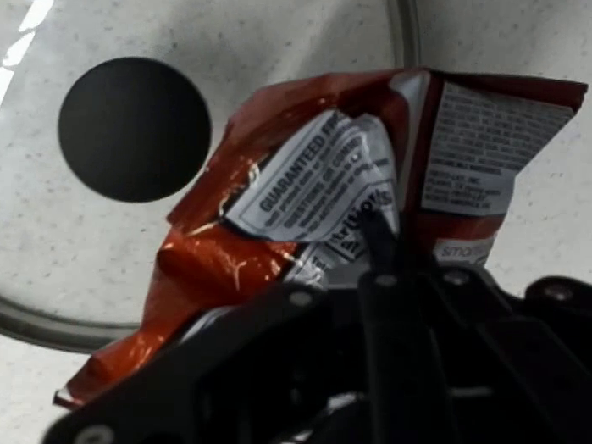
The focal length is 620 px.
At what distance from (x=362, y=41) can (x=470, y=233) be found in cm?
16.5

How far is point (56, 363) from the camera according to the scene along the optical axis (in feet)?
1.132

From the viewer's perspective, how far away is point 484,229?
0.174 metres

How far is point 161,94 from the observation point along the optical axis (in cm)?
23.0

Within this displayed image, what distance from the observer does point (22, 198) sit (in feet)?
0.988

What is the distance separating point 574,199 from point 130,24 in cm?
27.5

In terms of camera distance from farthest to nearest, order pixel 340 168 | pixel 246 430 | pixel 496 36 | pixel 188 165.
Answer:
pixel 496 36 > pixel 188 165 > pixel 340 168 > pixel 246 430

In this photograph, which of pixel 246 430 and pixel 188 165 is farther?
pixel 188 165

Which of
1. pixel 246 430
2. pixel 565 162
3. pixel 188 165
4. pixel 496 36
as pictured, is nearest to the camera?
pixel 246 430

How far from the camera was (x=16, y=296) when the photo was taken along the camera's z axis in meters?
0.322

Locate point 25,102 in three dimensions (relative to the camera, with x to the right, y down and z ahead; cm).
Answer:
(-12.7, -5.6, 28.2)

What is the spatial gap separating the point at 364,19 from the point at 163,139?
0.418 ft

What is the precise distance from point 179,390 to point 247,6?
231 mm

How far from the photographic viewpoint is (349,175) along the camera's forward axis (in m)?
0.160

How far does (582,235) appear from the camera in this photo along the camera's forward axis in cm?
39.2

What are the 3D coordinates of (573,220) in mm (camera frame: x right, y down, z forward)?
(170, -1, 385)

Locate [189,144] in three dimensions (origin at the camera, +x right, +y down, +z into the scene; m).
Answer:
(-0.042, -0.031, 0.240)

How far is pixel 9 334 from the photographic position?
0.313 meters

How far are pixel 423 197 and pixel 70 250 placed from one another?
0.216 metres

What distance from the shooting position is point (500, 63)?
1.084 ft

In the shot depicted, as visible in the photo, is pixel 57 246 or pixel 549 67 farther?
pixel 549 67

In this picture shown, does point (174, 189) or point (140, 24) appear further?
point (140, 24)

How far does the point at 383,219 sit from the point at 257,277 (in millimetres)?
36
